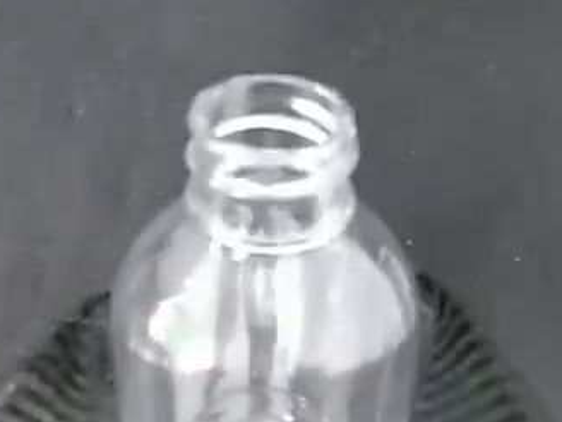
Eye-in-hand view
Query: Range to the surface at column 506, row 184 in millimetres? A rough figure will do.
Result: Its depth is about 183 mm.
Query: Range to the surface at column 89, row 95 in millimetres? A rough figure will do.
Result: Its depth is about 171 mm.
Query: Range to the surface at column 561, row 376 in millimetres? A rough figure will do.
Result: Its depth is about 202 mm.
Query: Range to the surface at column 0, row 194 in millimetres? A rough figure will do.
Result: Its depth is about 178 mm.
Query: Range to the surface at column 93, row 280 in millimetres? A rough figure will do.
Result: Its depth is about 186 mm.
